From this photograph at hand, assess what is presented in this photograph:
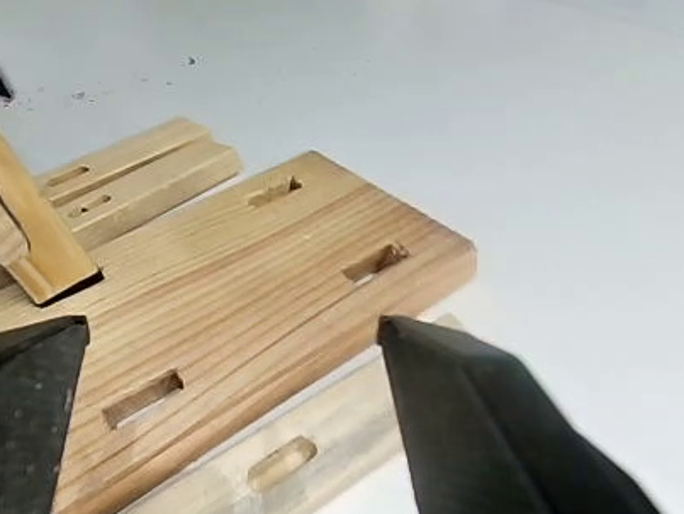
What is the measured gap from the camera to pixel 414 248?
0.265 metres

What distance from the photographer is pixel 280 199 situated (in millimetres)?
298

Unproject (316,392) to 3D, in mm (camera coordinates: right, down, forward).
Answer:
(-11, 57, 213)

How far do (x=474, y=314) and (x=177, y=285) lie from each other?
0.148 metres

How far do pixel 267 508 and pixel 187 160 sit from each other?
9.69 inches

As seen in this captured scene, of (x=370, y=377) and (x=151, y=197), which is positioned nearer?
(x=370, y=377)

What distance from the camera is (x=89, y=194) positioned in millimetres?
313

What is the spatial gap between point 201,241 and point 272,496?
0.138 meters

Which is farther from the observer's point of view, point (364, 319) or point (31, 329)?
point (364, 319)

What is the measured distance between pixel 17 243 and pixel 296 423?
0.454 ft

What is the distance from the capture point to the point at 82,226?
0.285m

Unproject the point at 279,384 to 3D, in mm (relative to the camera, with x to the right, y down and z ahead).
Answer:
(-25, 52, 204)

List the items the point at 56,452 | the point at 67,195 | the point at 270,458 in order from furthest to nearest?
the point at 67,195
the point at 270,458
the point at 56,452

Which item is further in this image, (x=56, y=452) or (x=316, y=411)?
(x=316, y=411)

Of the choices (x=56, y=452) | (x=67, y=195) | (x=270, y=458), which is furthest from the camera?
(x=67, y=195)

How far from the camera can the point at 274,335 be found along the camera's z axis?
219 millimetres

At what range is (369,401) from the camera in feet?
0.670

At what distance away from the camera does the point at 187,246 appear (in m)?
0.263

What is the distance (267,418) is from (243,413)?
0.012 m

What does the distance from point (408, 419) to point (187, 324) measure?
15.3cm

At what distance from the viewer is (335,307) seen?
234mm

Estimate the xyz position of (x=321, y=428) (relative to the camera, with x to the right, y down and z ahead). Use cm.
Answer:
(-0.8, 6.6, 19.6)

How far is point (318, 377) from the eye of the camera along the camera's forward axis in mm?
221
